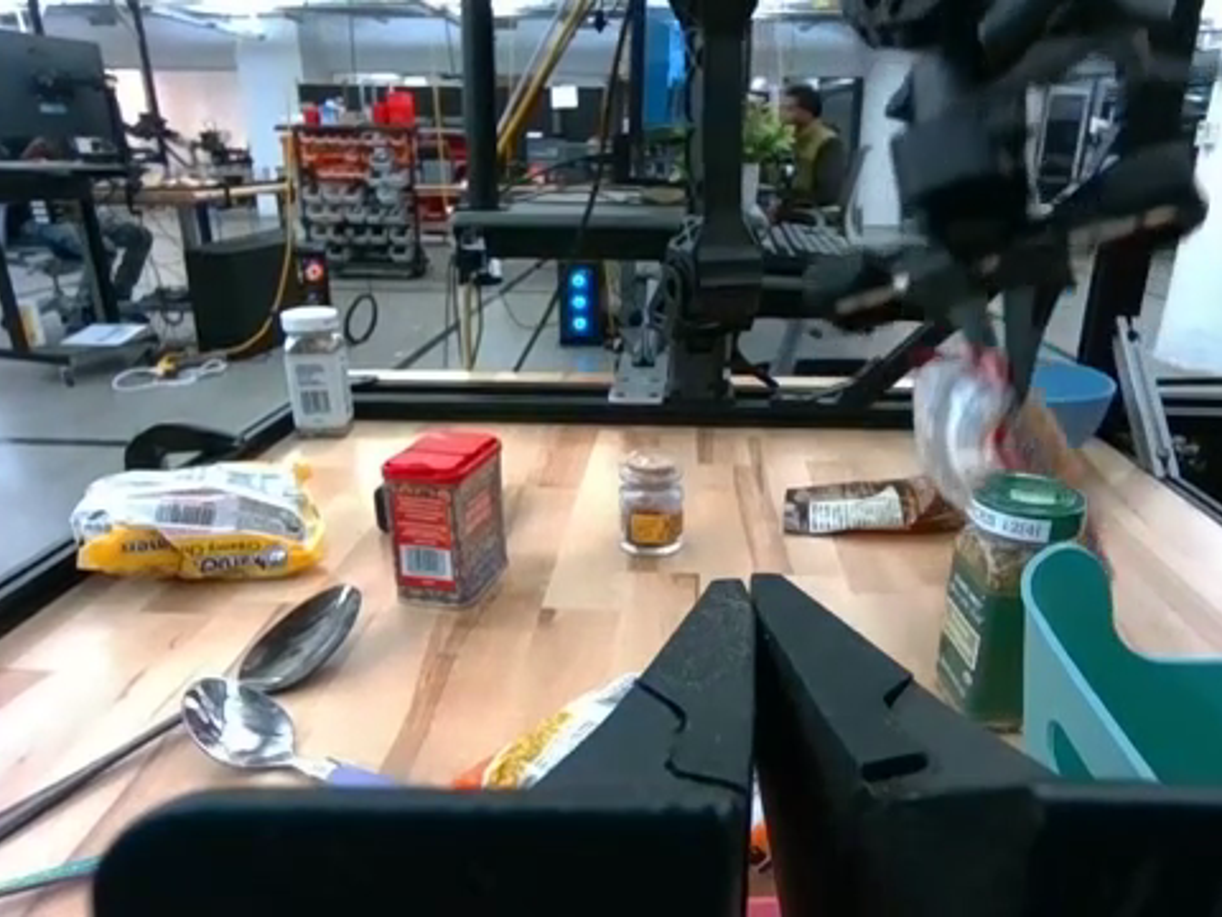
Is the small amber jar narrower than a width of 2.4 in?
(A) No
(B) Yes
(B)

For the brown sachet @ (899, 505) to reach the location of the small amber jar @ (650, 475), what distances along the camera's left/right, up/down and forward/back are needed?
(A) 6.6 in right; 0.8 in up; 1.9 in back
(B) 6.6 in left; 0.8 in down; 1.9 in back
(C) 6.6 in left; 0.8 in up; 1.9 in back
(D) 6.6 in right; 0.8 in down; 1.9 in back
(C)

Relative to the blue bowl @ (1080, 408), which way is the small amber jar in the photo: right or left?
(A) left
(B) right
(A)

